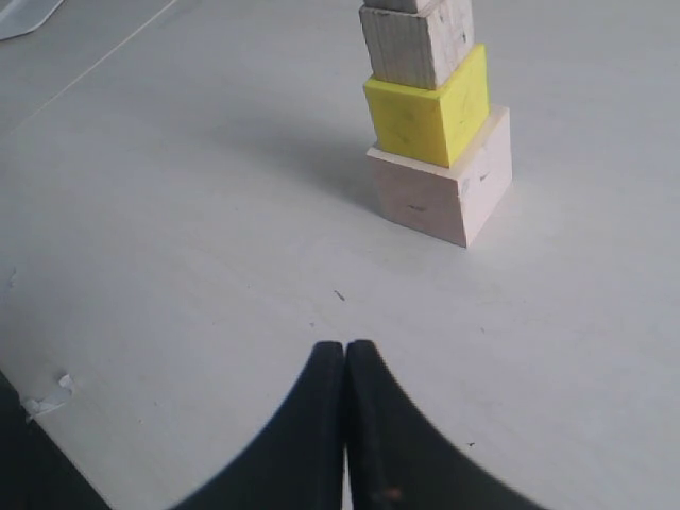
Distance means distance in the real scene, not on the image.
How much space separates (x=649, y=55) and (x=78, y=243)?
59.9 centimetres

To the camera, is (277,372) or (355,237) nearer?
(277,372)

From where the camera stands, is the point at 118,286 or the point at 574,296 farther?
the point at 118,286

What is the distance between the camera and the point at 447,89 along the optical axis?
327 mm

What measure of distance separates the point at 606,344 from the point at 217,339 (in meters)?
0.287

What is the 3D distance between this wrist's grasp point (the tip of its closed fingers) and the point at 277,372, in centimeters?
28.9

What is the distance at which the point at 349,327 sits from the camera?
15.83 inches

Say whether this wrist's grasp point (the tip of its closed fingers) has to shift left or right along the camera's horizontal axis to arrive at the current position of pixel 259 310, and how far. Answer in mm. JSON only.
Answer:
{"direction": "left", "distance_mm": 67}

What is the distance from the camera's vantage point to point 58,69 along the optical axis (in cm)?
85.8

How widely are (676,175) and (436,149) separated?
19.8 centimetres

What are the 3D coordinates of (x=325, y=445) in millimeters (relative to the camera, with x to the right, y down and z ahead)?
(-2, 31, 76)

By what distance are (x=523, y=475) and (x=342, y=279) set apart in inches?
7.57

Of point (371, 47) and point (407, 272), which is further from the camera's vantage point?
point (407, 272)

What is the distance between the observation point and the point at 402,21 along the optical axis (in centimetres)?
30.5

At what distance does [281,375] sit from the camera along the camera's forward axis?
394mm

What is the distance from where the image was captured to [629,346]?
335 millimetres

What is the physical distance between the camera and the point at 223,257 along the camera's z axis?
0.488 metres

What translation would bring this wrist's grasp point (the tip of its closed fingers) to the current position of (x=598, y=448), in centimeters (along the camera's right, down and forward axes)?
(14.9, 9.0, 18.5)

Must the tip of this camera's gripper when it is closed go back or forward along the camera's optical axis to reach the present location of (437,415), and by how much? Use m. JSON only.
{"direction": "forward", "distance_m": 0.222}

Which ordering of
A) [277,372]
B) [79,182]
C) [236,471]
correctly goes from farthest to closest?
[79,182], [277,372], [236,471]

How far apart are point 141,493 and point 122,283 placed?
0.204 metres

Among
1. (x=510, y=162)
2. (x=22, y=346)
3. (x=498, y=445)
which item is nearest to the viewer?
(x=498, y=445)

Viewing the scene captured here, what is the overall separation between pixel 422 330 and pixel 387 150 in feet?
0.445

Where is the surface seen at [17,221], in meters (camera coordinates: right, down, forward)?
(-0.376, -0.014, 0.620)

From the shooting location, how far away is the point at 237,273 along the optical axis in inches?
18.54

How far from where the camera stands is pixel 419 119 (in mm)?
345

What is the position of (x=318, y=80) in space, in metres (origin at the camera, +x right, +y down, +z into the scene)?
(-0.024, -0.184, 0.630)
